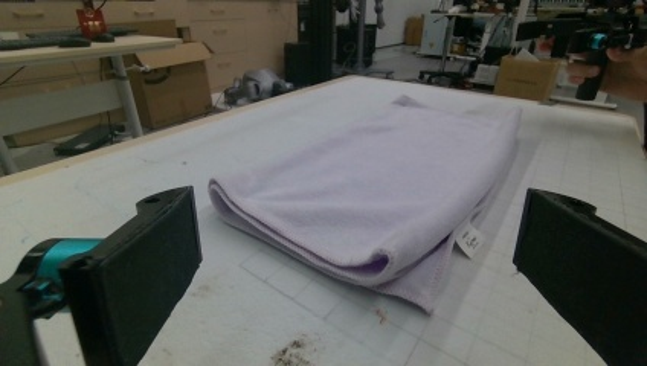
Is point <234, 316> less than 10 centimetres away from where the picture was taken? No
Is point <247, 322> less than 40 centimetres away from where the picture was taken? Yes
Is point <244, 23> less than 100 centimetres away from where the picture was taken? No
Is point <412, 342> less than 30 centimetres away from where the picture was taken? Yes
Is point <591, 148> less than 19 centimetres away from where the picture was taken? No
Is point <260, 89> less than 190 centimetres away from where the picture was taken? No
